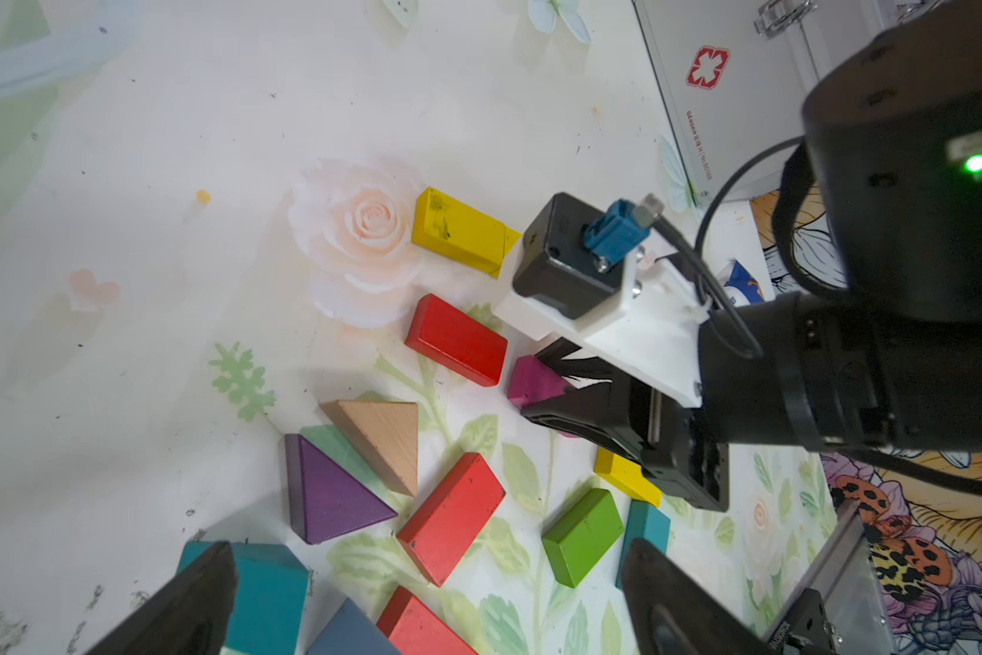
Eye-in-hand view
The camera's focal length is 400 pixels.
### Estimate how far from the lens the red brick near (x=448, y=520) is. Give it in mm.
The depth is 208 mm.

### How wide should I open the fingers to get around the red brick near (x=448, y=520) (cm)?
About 3.3 cm, judging by the image.

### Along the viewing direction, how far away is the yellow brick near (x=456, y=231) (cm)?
24.4 cm.

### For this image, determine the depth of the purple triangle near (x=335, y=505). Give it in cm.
Roughly 16.5 cm.

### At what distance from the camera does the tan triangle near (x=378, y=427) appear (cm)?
Somewhere near 18.2 cm.

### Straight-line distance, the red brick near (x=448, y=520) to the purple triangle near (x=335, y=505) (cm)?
I'd say 6.9 cm.

